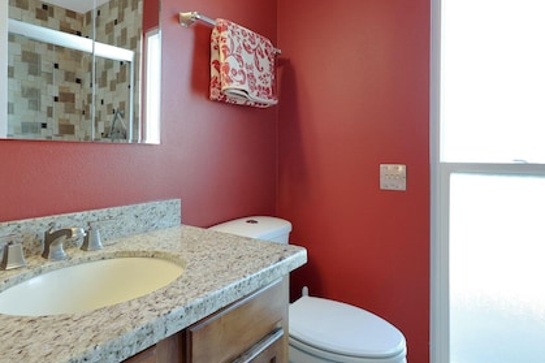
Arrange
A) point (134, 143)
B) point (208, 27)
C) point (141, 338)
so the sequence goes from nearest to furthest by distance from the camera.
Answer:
point (141, 338), point (134, 143), point (208, 27)

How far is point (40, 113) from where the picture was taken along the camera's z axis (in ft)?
2.88

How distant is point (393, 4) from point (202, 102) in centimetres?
97

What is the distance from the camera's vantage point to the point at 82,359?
0.46 metres

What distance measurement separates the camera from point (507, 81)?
1433 millimetres

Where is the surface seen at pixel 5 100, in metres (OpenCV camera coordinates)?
(-0.69, -0.21, 0.80)

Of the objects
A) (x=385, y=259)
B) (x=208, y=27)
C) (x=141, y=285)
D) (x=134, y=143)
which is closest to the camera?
(x=141, y=285)

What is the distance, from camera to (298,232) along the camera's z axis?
73.9 inches

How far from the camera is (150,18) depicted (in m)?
1.14

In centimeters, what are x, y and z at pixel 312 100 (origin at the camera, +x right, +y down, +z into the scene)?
(20, -43, 177)

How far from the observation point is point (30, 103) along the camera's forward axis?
85 centimetres

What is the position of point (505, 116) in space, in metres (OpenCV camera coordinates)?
(0.92, -0.27, 1.45)

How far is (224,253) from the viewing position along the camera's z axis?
0.92 meters

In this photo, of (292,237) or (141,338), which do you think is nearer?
(141,338)

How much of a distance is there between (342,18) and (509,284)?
52.8 inches

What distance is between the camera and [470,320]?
157 centimetres

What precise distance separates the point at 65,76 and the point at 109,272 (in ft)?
1.91

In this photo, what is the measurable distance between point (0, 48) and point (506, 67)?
1753 millimetres

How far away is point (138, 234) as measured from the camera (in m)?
1.11

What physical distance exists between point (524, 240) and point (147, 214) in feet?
4.71

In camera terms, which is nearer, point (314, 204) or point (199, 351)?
point (199, 351)

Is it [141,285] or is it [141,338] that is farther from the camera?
[141,285]

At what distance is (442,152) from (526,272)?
537 millimetres
